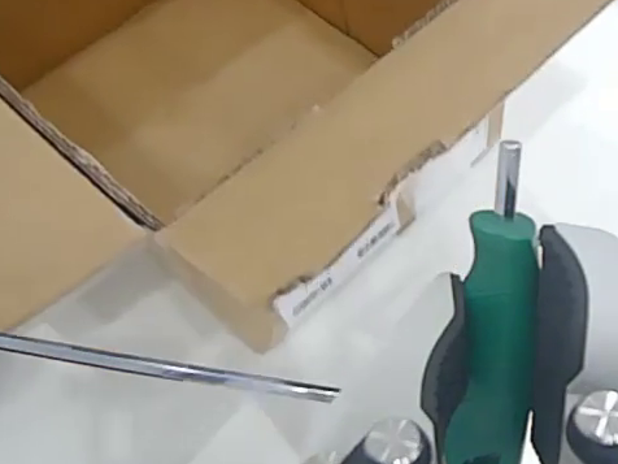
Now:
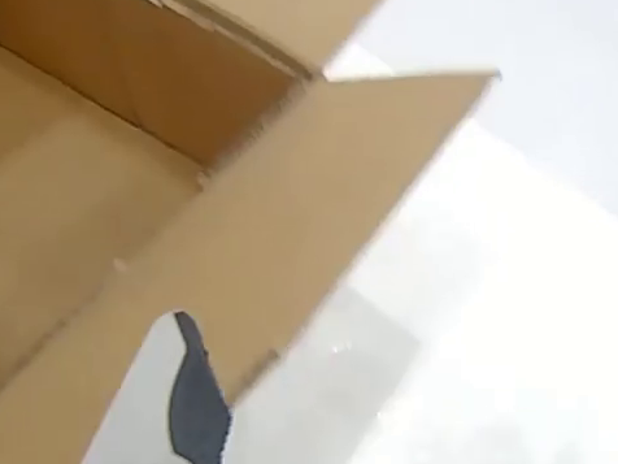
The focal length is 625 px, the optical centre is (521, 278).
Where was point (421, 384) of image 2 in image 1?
hidden
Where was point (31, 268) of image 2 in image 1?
[248, 149]
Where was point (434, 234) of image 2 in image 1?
[617, 156]
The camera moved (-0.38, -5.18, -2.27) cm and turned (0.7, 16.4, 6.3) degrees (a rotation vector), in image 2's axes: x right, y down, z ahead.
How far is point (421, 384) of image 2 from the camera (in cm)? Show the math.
Same point in image 1: hidden, so can't triangulate
Depth by eye: about 43.8 cm
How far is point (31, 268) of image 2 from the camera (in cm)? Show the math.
Same point in image 1: (248, 149)
Lens distortion: too large to triangulate
Depth by eye: about 39.2 cm
